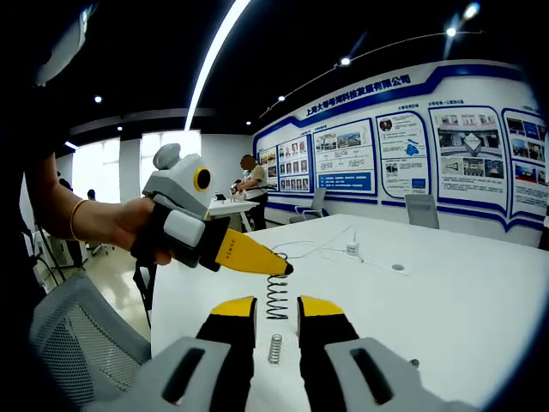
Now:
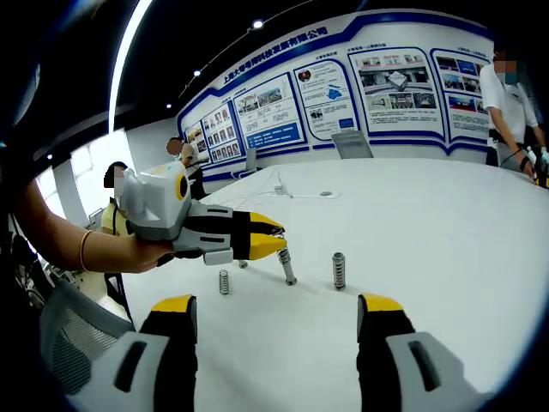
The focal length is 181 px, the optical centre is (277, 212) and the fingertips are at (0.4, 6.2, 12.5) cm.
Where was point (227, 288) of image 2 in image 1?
[277, 356]
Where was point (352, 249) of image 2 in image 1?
[423, 342]
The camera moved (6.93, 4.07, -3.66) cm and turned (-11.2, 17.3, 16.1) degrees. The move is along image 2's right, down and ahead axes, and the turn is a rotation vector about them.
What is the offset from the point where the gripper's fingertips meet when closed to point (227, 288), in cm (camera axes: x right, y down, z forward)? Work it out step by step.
Same point in image 1: (277, 356)
Lens distortion: too large to triangulate
Depth by eye: about 26.8 cm
Right of the camera: about -8.2 cm
Down from the camera: about 12.4 cm
From the fingertips = (right, down, depth) - fingertips = (-8.2, 12.4, 26.8) - (0.4, 6.2, 12.5) = (-8.6, 6.2, 14.3) cm
Would the fingertips close on that exact spot? no
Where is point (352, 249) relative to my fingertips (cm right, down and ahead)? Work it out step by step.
Same point in image 1: (423, 342)
Lens distortion: too large to triangulate
Depth by eye: about 28.9 cm
Right of the camera: about 12.9 cm
Down from the camera: about 6.4 cm
From the fingertips = (right, down, depth) - fingertips = (12.9, 6.4, 28.9) - (0.4, 6.2, 12.5) = (12.5, 0.2, 16.4) cm
Would the fingertips close on that exact spot? no
